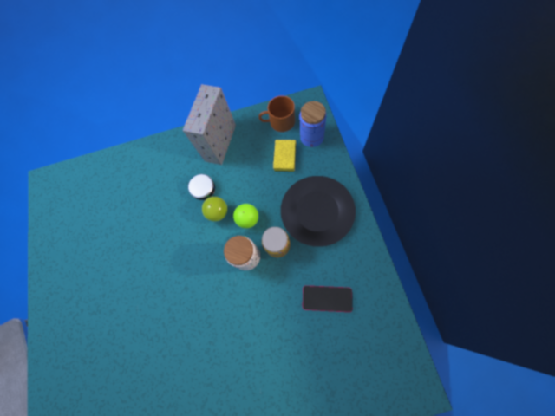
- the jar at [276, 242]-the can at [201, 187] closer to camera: The jar.
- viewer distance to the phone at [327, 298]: 84.7 cm.
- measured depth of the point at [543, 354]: 80.0 cm.
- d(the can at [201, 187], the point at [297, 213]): 33.0 cm.
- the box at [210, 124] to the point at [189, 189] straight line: 23.3 cm.
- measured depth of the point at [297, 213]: 93.8 cm.
